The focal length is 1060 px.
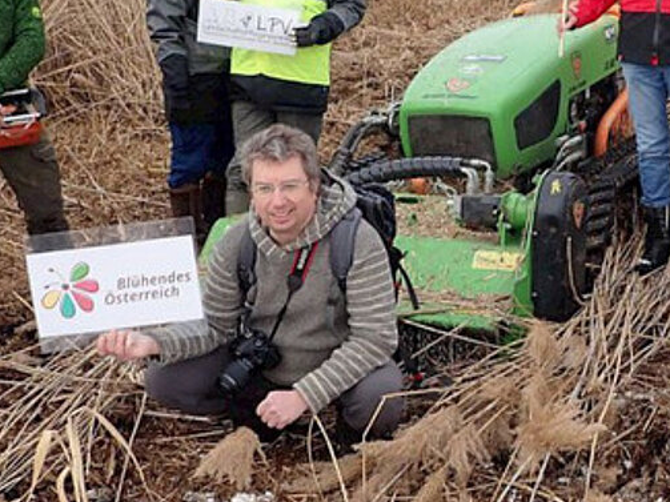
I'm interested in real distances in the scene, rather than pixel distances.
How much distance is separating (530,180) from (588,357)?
1112 mm

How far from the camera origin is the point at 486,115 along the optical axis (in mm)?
3712

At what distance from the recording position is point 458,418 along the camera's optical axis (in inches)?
105

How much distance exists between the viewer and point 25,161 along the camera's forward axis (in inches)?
148

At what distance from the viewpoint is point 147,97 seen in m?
5.82

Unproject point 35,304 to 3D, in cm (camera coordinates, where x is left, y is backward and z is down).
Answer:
(63, -240, 11)

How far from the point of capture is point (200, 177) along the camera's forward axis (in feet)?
14.3

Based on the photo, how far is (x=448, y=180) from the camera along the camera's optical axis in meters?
4.05

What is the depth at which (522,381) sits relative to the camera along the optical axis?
9.38 ft

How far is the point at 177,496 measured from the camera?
2.77m

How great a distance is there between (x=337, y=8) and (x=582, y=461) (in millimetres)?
1986

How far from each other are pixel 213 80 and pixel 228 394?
1.64m

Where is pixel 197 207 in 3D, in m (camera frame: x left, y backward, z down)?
(0.54, -4.37, -0.18)

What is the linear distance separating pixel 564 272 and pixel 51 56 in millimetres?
3813

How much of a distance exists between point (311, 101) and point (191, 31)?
55 cm

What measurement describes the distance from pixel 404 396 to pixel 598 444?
530 mm

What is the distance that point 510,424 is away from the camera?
2.82 metres

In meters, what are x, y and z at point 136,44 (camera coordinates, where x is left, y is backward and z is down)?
(1.05, -5.89, -1.12)

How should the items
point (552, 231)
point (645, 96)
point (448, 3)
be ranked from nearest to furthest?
point (552, 231)
point (645, 96)
point (448, 3)

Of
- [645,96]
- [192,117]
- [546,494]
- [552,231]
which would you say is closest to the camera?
[546,494]

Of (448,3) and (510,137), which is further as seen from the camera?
(448,3)

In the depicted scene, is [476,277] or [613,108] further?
[613,108]
